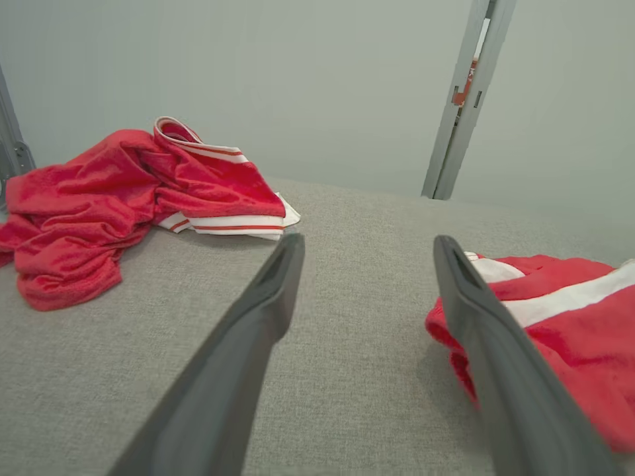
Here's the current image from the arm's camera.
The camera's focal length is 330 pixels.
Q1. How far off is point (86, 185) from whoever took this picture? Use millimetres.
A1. Estimated at 318mm.

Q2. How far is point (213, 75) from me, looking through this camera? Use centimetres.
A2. It's roughly 69.3cm from the lens.

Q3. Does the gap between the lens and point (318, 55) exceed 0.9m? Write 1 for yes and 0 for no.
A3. 0

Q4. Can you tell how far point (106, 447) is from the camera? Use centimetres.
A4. 18.5cm, roughly.

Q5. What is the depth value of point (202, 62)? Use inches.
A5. About 26.8in.

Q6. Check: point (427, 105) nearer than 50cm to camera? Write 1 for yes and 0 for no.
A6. 0

